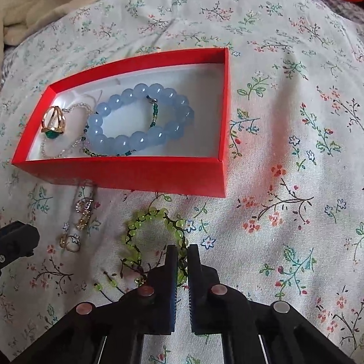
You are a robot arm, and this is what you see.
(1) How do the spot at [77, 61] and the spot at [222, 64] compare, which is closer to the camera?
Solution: The spot at [222, 64]
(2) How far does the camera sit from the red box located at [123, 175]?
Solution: 12.4 centimeters
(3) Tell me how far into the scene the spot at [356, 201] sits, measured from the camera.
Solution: 11.8 centimeters
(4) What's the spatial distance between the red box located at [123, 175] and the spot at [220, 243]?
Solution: 7.9 centimeters
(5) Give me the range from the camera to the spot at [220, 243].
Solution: 13.1 centimeters
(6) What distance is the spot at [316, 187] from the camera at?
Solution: 13.1 centimeters
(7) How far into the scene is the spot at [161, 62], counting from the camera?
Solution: 13.7 centimeters
